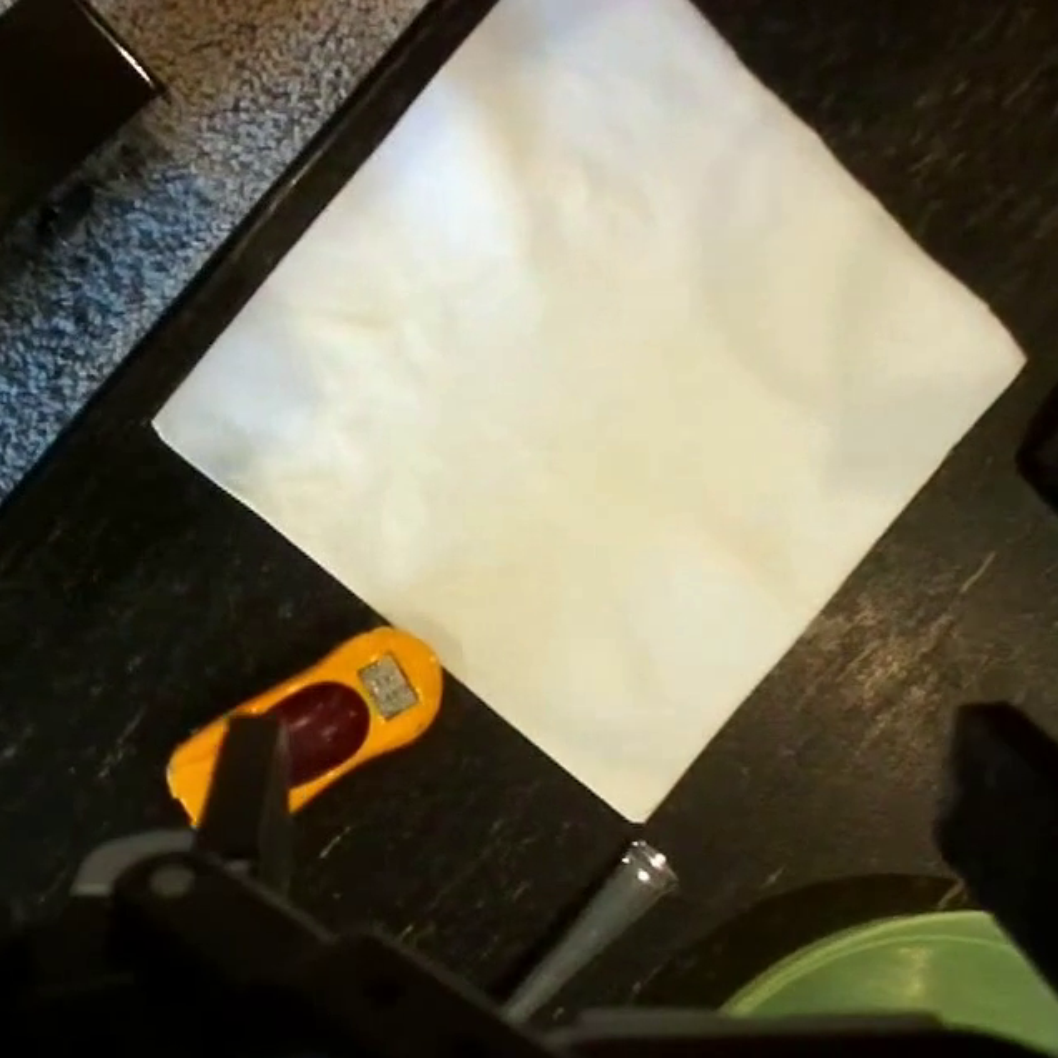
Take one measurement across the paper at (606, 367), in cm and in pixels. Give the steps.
Real size: about 16.3 cm
Edge pixels: (395, 622), (806, 128)
Size in the image = sqrt((806 - 395)^2 + (622 - 128)^2) = 643 px
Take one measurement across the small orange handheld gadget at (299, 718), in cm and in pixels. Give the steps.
Real size: about 2.7 cm
Edge pixels: (280, 685), (336, 779)
Size in the image = sqrt((336 - 280)^2 + (779 - 685)^2) = 109 px
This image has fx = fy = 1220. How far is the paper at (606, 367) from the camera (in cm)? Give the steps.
Distance = focal length * real size / size in the image = 1220 * 16.3 / 643 = 30.9 cm
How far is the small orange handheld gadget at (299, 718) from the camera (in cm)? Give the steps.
Distance = focal length * real size / size in the image = 1220 * 2.7 / 109 = 30.2 cm
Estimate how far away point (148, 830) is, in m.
0.317
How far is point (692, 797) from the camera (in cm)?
33.1
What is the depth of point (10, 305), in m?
0.713
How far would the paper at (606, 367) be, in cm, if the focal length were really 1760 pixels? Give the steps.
Distance = focal length * real size / size in the image = 1760 * 16.3 / 643 = 44.6 cm
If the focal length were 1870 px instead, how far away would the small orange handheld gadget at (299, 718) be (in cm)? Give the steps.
Distance = focal length * real size / size in the image = 1870 * 2.7 / 109 = 46.3 cm
